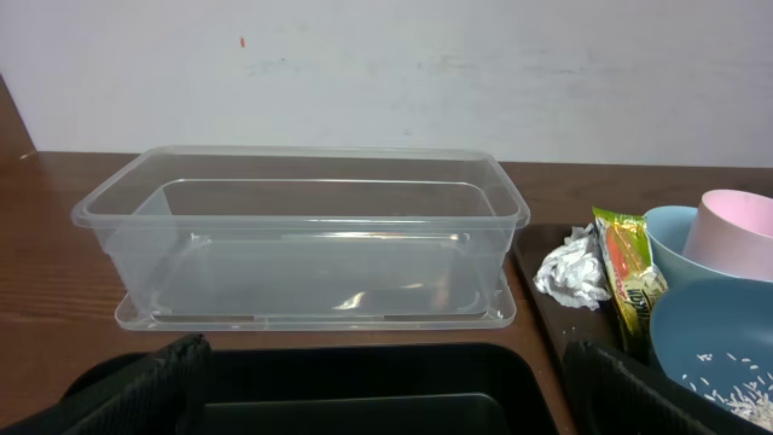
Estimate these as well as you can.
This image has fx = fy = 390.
[request] Which side of centre would the pale pink cup appear on in a copy of this photo wrongly mirrored left-to-right twice, left or right?
[reply] right
[request] Nudging the pale pink cup sideways with fingers on its right side in the camera's view: toward the gripper or away from the gripper?
[reply] toward the gripper
